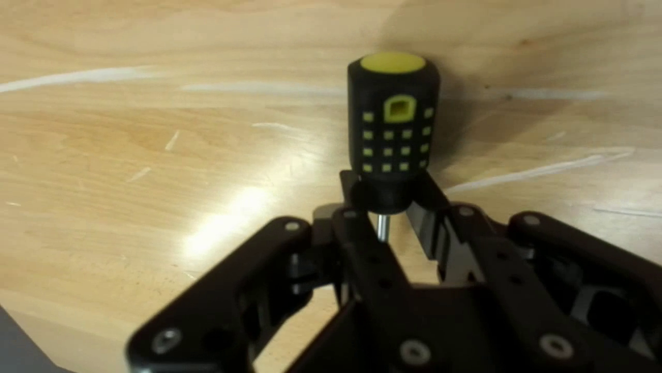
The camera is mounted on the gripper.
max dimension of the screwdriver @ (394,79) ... 6.3 cm
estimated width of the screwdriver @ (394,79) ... 3.0 cm
